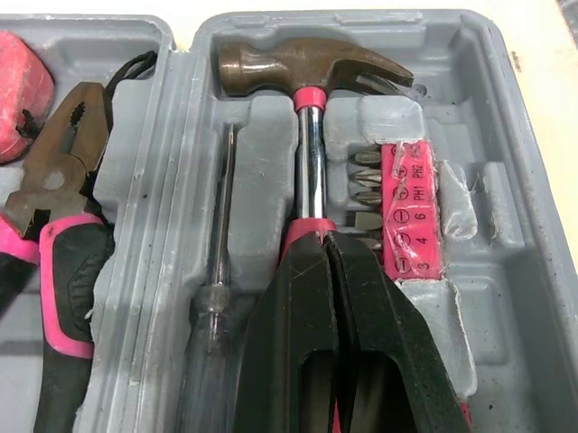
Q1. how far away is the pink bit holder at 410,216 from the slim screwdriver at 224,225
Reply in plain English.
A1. Somewhere around 5.6 centimeters.

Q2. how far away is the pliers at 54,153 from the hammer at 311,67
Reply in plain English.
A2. Somewhere around 9.3 centimeters.

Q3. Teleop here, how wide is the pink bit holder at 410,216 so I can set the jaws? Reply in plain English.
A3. 1.6 centimeters

